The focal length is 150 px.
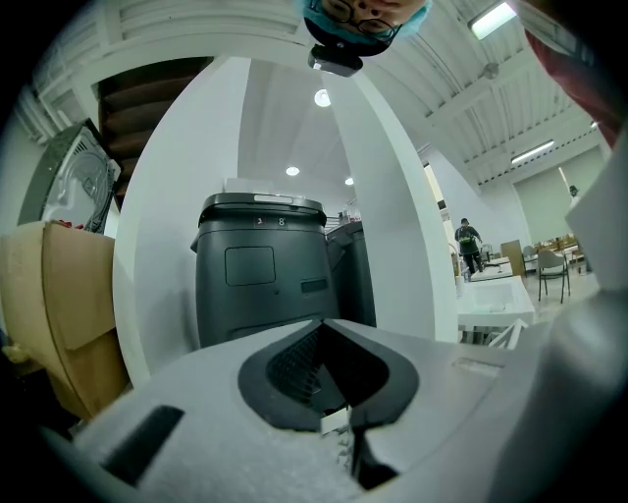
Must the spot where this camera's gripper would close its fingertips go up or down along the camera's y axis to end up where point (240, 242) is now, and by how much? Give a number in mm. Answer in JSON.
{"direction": "up", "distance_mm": 77}

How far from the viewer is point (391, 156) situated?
0.441 meters

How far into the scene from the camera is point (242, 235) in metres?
0.449

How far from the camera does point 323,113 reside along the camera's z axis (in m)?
3.322

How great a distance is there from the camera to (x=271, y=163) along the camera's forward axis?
473.8cm

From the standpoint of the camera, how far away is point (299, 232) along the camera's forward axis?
541 mm

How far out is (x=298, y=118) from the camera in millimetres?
3407

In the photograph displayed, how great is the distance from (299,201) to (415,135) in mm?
4722

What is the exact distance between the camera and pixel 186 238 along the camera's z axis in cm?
56.3

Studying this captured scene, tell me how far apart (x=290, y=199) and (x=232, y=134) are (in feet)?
4.395

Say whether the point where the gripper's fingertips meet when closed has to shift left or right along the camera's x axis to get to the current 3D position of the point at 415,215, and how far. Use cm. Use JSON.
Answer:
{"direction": "right", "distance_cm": 27.5}

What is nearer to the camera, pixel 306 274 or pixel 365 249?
pixel 306 274

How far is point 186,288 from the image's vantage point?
0.548m

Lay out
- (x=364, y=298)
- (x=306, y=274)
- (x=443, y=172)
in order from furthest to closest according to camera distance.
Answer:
1. (x=443, y=172)
2. (x=364, y=298)
3. (x=306, y=274)

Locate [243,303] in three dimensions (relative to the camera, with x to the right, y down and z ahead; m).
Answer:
(-0.219, 0.159, 0.402)

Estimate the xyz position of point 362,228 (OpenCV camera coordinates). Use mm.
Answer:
(260, -122, 826)

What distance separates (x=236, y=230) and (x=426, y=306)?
60.8 cm

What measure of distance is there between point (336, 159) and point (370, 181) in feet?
17.397

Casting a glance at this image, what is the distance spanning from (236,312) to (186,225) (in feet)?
1.651

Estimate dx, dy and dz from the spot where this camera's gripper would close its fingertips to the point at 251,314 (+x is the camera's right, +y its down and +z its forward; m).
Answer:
(-0.204, 0.142, 0.292)

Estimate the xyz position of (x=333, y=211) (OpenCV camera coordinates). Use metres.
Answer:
(0.759, -1.817, 6.934)

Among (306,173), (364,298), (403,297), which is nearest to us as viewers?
(403,297)

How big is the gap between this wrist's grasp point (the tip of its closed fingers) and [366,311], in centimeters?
69.7

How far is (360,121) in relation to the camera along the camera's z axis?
1.874 feet

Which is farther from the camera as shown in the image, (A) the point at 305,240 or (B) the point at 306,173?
(B) the point at 306,173

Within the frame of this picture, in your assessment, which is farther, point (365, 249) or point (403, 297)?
point (365, 249)

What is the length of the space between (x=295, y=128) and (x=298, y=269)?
16.102 ft
